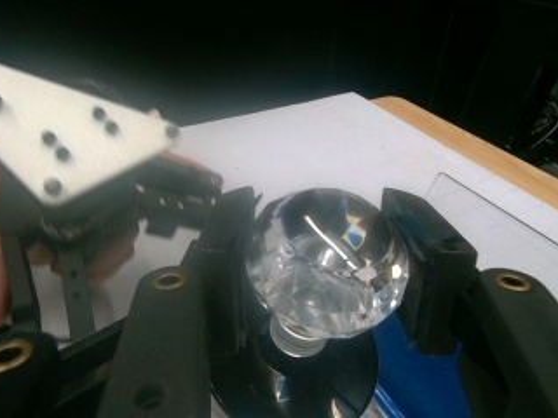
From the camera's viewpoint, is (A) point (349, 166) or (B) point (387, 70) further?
(B) point (387, 70)

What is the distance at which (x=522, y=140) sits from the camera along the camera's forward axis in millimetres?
1662

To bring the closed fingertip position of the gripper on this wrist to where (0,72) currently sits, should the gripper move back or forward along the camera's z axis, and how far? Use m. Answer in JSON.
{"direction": "forward", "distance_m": 0.024}

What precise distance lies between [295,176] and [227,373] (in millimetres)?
345

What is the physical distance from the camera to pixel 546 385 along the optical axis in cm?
4.7

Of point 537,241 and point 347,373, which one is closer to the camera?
point 347,373

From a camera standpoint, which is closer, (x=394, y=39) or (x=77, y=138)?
(x=77, y=138)

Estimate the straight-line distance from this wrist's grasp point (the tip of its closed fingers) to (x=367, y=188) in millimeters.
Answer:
315

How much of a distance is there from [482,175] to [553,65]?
1.545 m

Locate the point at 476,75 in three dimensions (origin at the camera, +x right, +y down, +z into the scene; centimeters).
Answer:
(72.6, -49.0, 136.5)

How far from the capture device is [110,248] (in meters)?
0.211

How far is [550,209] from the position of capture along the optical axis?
15.54 inches

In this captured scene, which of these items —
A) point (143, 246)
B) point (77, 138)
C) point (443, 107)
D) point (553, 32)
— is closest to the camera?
point (77, 138)

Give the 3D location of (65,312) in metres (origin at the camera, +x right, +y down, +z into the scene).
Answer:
(-0.157, 0.076, 0.281)

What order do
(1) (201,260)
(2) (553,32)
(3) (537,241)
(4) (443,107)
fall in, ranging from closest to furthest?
(1) (201,260)
(3) (537,241)
(2) (553,32)
(4) (443,107)

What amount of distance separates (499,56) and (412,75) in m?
0.296

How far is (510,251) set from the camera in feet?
0.793

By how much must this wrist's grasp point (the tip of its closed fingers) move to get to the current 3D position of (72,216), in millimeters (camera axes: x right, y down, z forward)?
(-106, -3, 64)

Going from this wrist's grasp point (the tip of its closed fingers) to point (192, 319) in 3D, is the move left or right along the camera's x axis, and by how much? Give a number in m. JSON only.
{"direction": "left", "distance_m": 0.025}

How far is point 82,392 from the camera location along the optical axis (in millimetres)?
61

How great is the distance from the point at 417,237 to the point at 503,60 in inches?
60.56

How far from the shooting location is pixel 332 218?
0.087 m

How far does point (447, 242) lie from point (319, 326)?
31 mm

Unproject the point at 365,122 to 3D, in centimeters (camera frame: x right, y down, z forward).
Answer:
(12.5, -12.4, 54.3)

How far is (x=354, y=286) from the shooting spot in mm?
78

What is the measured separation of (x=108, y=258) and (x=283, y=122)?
0.367 m

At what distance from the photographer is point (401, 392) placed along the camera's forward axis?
0.225 meters
